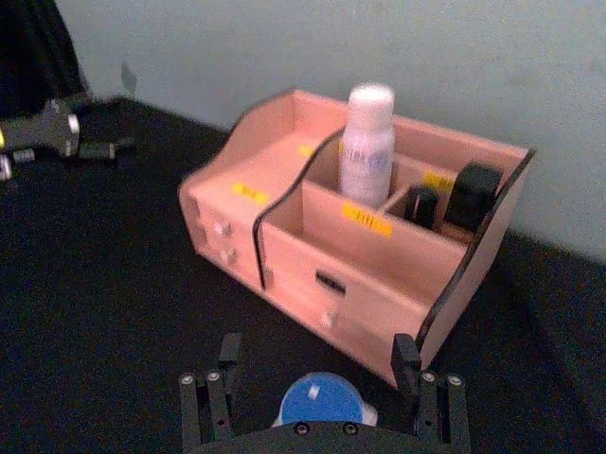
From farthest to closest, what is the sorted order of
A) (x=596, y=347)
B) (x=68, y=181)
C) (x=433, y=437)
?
(x=68, y=181) → (x=596, y=347) → (x=433, y=437)

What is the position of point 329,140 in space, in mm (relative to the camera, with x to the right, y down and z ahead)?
(28, -85, 364)

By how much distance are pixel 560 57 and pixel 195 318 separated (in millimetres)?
422

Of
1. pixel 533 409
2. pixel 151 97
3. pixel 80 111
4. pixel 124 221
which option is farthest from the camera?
pixel 151 97

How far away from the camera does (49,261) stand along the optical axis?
438 millimetres

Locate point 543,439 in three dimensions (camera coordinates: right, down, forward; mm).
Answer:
(175, 153, 267)

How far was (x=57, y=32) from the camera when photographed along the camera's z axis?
0.861 metres

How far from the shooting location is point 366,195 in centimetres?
32.6

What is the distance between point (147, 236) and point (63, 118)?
0.531 ft

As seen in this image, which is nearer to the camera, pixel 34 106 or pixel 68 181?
pixel 68 181

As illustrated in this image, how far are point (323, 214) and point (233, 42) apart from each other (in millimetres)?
376

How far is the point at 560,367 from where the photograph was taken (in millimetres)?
306

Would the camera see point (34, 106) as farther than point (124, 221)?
Yes

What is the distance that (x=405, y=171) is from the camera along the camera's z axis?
340 mm

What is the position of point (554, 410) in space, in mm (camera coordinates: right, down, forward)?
(193, 140, 281)

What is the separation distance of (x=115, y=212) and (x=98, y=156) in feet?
0.410

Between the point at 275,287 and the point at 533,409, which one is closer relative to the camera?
the point at 533,409

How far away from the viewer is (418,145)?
0.375 meters

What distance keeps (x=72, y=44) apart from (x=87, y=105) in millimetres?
619

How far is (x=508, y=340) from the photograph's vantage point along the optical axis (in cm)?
32.7

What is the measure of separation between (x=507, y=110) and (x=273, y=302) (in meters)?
0.317

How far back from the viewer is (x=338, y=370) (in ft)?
1.039

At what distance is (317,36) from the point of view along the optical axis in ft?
1.577
